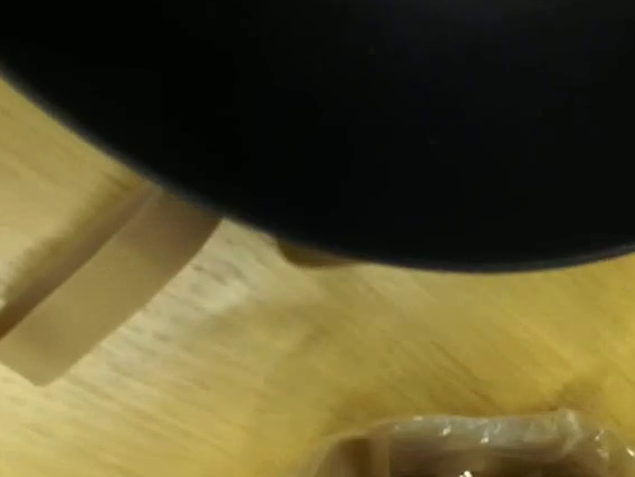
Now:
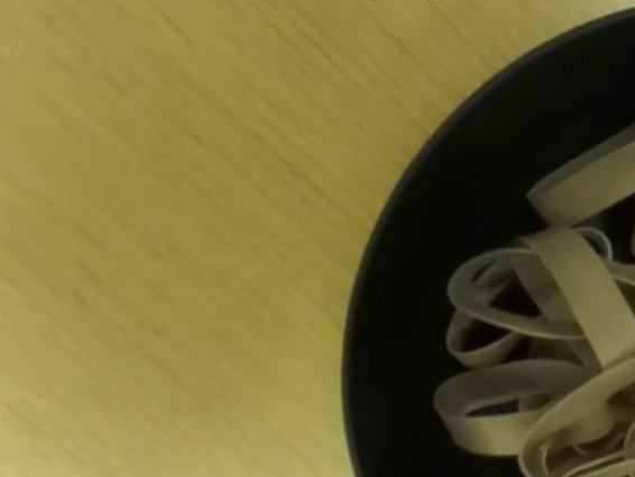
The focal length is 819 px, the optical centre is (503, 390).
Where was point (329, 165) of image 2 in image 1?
out of view
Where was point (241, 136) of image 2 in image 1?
out of view
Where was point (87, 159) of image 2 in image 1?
out of view
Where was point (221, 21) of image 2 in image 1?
out of view
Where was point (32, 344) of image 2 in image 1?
out of view
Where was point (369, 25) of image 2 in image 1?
out of view
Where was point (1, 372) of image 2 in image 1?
out of view
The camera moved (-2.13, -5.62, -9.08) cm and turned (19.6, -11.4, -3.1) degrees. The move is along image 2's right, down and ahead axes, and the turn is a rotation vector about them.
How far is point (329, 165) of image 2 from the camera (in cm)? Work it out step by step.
In image 1: out of view, so can't triangulate
Depth by eye ≈ 23.2 cm
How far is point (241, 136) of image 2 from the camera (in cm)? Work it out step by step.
In image 1: out of view, so can't triangulate
Depth by eye ≈ 22.9 cm
